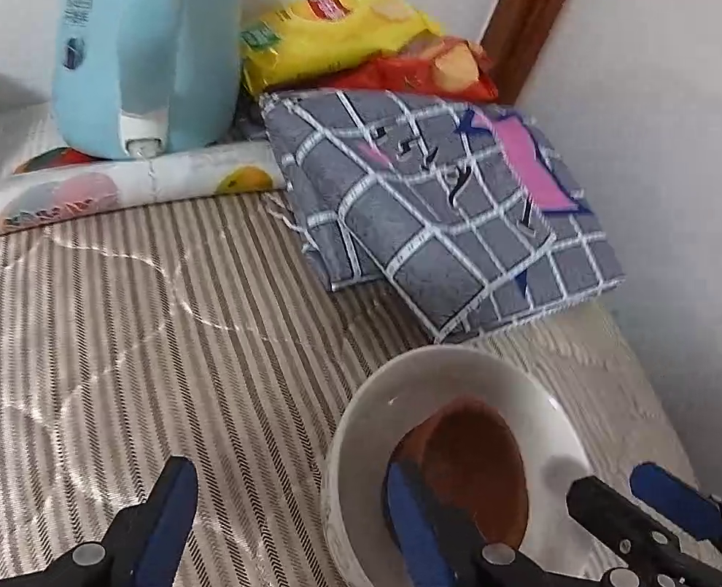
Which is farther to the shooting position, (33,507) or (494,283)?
(494,283)

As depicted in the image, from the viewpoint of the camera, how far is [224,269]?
9.94 inches

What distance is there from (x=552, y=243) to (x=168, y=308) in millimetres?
285

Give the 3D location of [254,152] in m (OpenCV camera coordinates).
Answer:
(-0.068, -0.096, 0.284)

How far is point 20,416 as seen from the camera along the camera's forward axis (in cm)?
15.8

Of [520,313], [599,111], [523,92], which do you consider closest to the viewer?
[520,313]

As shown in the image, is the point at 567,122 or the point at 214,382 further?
the point at 567,122

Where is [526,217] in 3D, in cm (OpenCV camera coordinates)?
(12.9, -6.1, 32.8)

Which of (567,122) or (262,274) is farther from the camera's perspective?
(567,122)

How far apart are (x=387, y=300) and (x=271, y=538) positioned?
0.160m

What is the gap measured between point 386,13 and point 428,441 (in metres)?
0.350

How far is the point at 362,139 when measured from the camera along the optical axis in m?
0.277

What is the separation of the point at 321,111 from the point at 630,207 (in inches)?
14.90

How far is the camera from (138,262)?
236mm

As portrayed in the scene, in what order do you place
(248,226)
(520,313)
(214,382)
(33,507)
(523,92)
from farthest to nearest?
1. (523,92)
2. (520,313)
3. (248,226)
4. (214,382)
5. (33,507)

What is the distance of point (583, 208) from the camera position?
0.363 metres

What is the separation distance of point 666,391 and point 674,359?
0.130 feet

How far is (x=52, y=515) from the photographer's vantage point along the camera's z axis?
138 millimetres

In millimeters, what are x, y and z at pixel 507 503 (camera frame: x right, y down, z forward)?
(65, 85, 167)

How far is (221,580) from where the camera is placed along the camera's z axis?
14.9cm

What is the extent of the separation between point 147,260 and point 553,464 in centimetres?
24.1

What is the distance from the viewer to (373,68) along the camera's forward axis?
35.5cm

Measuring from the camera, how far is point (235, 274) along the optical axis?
25.3 cm
